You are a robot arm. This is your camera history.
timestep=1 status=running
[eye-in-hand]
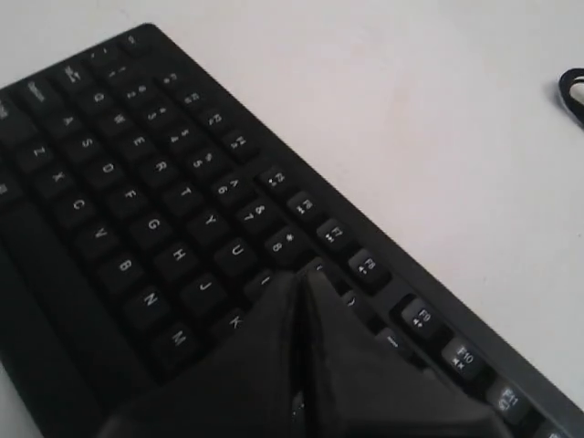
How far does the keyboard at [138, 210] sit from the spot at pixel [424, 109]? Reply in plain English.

A string stretched from the spot at pixel [424, 109] to the keyboard at [138, 210] would measure 175 mm.

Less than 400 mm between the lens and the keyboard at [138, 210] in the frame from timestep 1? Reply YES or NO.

YES

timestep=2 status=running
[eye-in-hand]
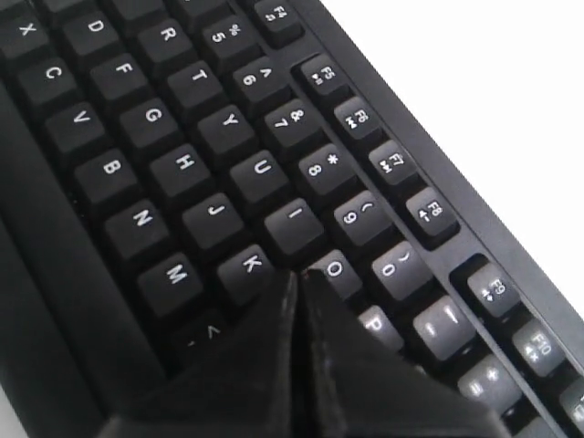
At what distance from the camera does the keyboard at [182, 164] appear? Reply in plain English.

The keyboard at [182, 164] sits 136 mm from the camera.

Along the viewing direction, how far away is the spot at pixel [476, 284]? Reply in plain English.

The estimated depth of the spot at pixel [476, 284] from the camera is 133 mm.

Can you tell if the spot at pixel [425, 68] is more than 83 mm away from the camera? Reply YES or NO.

YES

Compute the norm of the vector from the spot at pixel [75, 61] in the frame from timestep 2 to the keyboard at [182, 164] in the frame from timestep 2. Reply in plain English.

The spot at pixel [75, 61] in the frame from timestep 2 and the keyboard at [182, 164] in the frame from timestep 2 sit about 50 mm from each other.

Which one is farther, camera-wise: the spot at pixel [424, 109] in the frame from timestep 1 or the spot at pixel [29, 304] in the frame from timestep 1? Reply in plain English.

Out of the spot at pixel [424, 109] in the frame from timestep 1 and the spot at pixel [29, 304] in the frame from timestep 1, the one further from the camera is the spot at pixel [424, 109] in the frame from timestep 1.

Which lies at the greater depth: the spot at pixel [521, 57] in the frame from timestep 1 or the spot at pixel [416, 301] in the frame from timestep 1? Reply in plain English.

Of the two, the spot at pixel [521, 57] in the frame from timestep 1 and the spot at pixel [416, 301] in the frame from timestep 1, the farther is the spot at pixel [521, 57] in the frame from timestep 1.

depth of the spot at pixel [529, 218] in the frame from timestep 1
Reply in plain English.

From where the picture was taken, the spot at pixel [529, 218] in the frame from timestep 1 is about 230 mm away.

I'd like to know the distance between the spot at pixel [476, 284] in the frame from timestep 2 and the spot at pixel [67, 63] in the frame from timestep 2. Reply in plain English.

The vector from the spot at pixel [476, 284] in the frame from timestep 2 to the spot at pixel [67, 63] in the frame from timestep 2 has a length of 145 mm.

